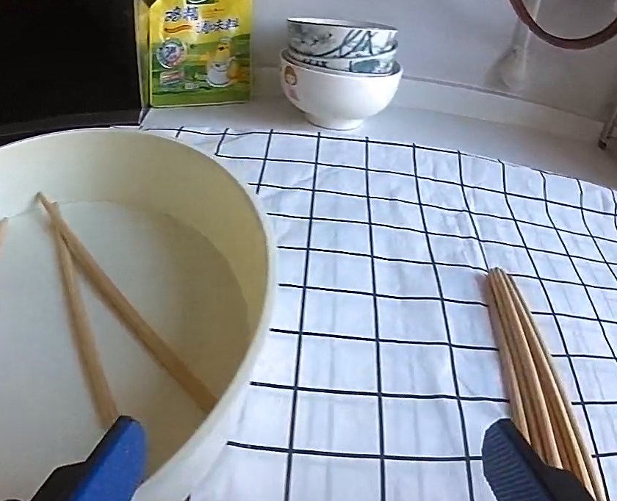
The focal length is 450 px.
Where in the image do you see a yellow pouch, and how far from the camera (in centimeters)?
(203, 38), 48.8 centimeters

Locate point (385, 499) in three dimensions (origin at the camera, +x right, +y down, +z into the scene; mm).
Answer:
(37, 119, 191)

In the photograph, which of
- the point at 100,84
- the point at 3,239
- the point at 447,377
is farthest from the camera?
the point at 100,84

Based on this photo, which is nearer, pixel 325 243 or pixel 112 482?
pixel 112 482

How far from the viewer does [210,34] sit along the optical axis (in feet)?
1.60

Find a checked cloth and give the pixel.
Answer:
[390, 262]

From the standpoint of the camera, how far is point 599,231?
0.40 m

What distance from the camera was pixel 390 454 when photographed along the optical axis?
8.29 inches

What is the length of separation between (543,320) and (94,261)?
309mm

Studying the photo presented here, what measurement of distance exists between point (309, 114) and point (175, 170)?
0.23 metres

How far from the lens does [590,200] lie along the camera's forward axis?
41.2cm

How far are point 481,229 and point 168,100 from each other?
38.7 cm

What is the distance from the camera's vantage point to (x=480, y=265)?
13.08 inches

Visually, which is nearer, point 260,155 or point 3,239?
point 3,239

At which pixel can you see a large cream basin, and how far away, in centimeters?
(243, 218), 23.9 centimeters

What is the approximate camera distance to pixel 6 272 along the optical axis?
0.25 meters

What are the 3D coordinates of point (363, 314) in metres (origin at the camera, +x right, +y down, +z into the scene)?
(0.036, 0.040, 0.284)

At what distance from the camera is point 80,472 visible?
0.249 ft

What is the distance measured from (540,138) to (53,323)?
2.023 ft

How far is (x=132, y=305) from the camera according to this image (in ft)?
0.79
